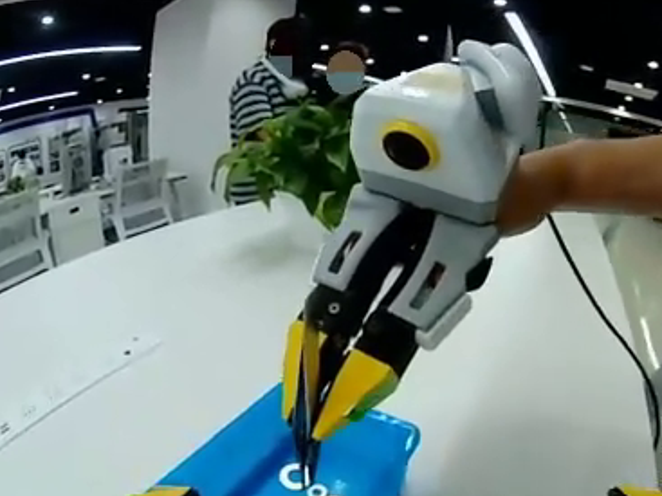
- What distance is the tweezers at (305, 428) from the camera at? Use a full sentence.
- Looking through the camera, the tweezers at (305, 428) are about 0.163 metres away.
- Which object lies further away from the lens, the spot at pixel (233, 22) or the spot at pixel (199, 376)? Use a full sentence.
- Looking at the spot at pixel (233, 22) and the spot at pixel (199, 376), the one further back is the spot at pixel (233, 22).
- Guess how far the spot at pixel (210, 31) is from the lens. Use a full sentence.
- The spot at pixel (210, 31) appears at a camera distance of 2.854 metres.
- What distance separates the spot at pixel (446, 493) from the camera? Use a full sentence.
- The spot at pixel (446, 493) is at a depth of 0.230 metres.
